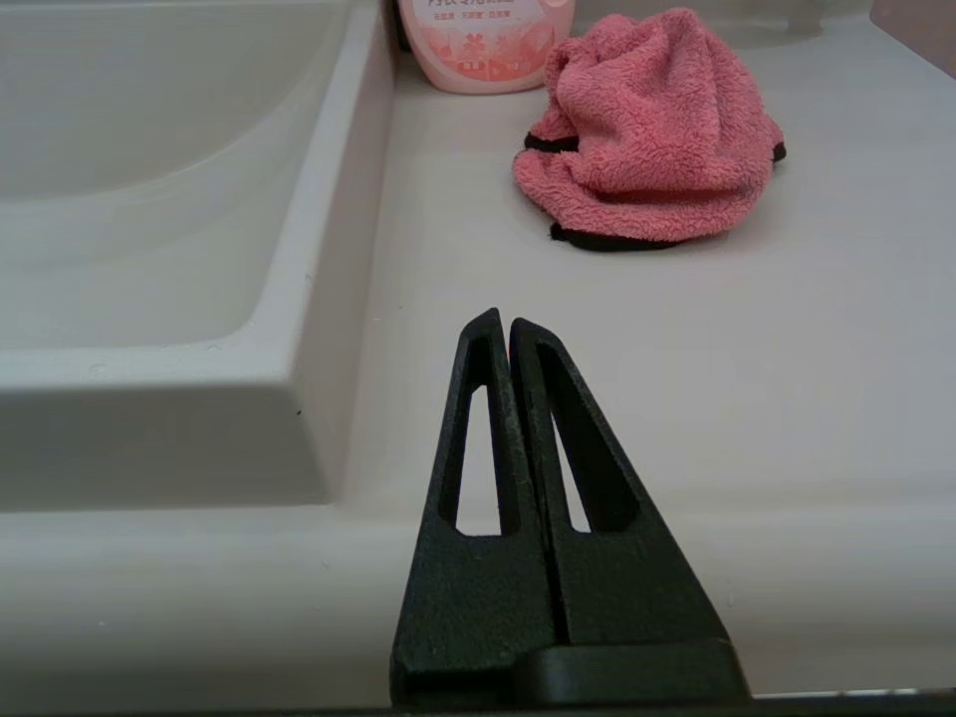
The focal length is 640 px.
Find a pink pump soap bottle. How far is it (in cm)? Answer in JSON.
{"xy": [483, 41], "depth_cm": 39.5}
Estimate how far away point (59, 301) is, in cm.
37.0
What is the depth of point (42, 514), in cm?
20.0
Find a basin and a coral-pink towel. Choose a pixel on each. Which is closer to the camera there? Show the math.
Basin: pixel (132, 150), depth ≈ 43.4 cm
Coral-pink towel: pixel (655, 147), depth ≈ 27.7 cm
Comparison: 27.7 < 43.4
Answer: coral-pink towel
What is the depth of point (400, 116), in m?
0.399
